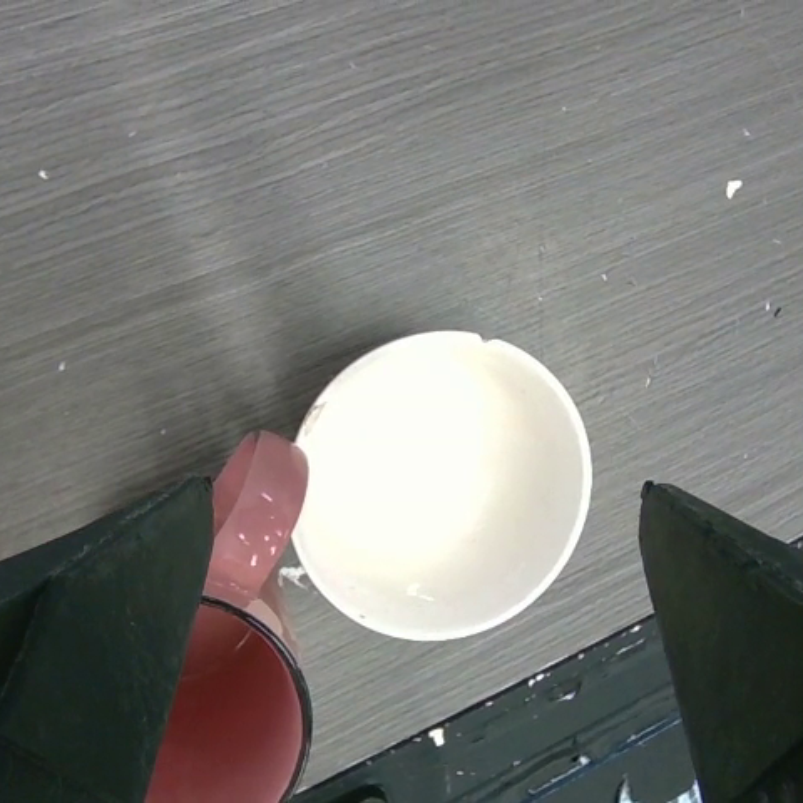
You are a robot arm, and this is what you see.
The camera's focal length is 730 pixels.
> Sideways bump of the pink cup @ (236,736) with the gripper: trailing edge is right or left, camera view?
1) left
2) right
2
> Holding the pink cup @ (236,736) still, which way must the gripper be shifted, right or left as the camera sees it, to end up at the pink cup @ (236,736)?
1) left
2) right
1
